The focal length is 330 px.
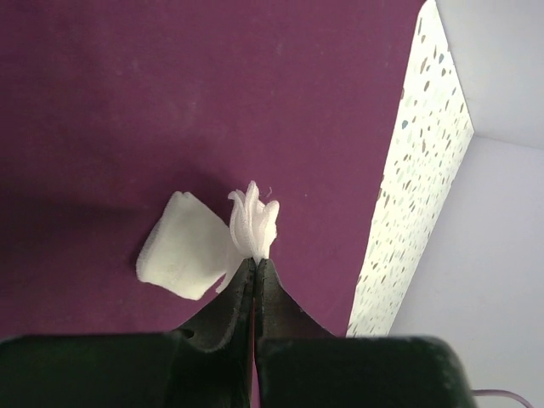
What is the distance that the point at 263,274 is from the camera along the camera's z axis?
0.118m

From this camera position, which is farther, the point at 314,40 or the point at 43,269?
the point at 314,40

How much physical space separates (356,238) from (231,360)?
13.75 inches

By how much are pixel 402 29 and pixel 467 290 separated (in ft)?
2.301

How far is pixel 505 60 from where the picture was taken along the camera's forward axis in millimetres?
404

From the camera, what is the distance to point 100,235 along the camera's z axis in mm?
139

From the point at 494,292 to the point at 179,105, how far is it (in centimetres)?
85.1

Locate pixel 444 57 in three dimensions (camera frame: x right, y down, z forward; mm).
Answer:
(211, -190, 416)

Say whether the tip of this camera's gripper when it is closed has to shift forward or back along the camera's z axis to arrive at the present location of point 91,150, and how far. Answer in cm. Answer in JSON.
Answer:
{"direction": "back", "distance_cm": 2.5}

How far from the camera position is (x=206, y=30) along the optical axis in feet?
0.469

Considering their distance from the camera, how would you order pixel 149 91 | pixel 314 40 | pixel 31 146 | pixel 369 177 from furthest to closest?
1. pixel 369 177
2. pixel 314 40
3. pixel 149 91
4. pixel 31 146

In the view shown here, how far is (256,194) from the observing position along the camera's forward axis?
15.9 cm

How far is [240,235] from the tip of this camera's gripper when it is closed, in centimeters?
1.5

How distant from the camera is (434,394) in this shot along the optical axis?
0.099ft

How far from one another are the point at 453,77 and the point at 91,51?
50.5 centimetres

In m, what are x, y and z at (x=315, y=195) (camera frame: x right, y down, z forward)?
(0.031, -0.009, 0.274)

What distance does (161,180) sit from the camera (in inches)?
6.00

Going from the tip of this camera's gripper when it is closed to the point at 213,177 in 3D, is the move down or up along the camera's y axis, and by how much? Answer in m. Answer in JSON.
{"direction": "up", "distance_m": 0.040}

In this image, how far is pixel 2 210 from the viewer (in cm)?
10.9

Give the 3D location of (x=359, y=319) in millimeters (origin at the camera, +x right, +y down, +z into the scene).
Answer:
(137, 189, 554)

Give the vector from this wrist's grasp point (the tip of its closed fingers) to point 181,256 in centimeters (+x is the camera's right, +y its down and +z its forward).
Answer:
(-4.2, 0.2, 2.5)

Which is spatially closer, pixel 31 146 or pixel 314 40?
pixel 31 146

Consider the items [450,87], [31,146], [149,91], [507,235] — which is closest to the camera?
[31,146]

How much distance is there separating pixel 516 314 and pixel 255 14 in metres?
0.853

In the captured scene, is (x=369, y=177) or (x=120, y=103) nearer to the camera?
(x=120, y=103)

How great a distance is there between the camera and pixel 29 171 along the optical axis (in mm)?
111

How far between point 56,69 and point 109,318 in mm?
112
